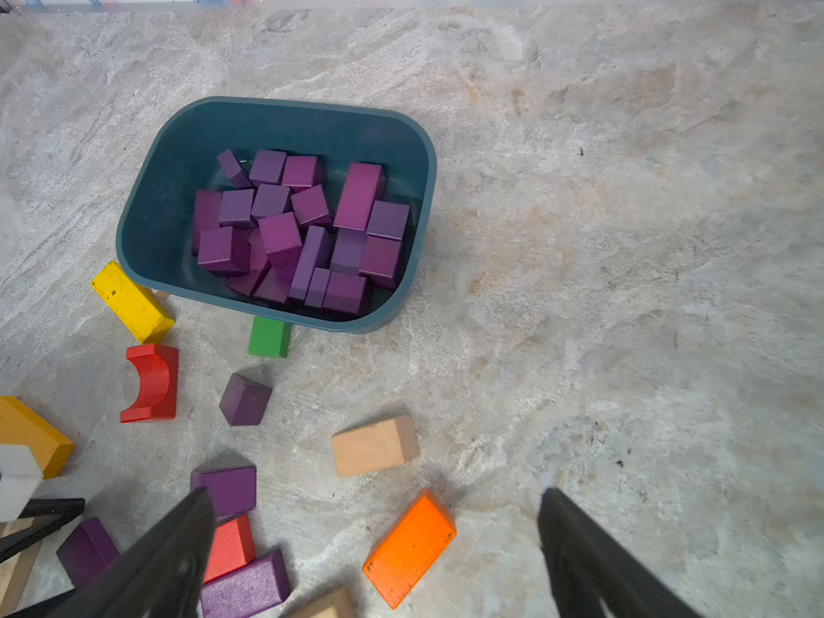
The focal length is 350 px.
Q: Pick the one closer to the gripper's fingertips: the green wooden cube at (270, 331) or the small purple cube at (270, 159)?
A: The green wooden cube.
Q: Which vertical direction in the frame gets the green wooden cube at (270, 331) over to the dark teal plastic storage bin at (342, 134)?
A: Up.
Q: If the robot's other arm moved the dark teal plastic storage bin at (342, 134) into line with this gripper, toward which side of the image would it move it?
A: Right.
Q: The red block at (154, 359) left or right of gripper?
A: Left.
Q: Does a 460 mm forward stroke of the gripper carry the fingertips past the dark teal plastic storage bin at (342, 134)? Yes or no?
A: Yes.
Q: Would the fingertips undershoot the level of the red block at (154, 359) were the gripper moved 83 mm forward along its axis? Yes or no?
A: Yes.
